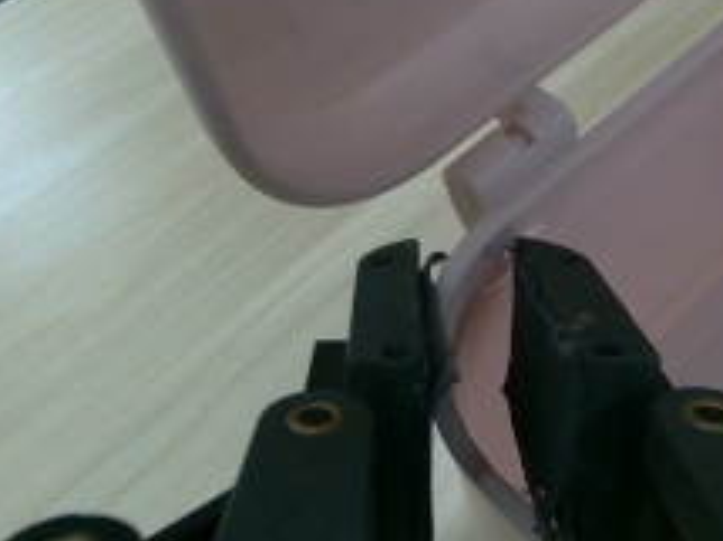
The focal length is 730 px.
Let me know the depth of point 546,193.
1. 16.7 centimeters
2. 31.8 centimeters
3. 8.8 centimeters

3. 8.8 centimeters

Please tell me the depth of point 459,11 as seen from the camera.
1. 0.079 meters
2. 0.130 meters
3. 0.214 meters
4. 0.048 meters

1. 0.079 meters

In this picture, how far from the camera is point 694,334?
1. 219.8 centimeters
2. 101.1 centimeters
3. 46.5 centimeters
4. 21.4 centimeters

4. 21.4 centimeters

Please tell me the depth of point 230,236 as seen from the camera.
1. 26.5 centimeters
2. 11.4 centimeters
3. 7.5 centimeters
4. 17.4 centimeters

1. 26.5 centimeters

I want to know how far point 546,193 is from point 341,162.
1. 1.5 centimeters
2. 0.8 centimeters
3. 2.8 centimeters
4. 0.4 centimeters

3. 2.8 centimeters

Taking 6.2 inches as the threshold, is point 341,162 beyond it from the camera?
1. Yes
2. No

2. No

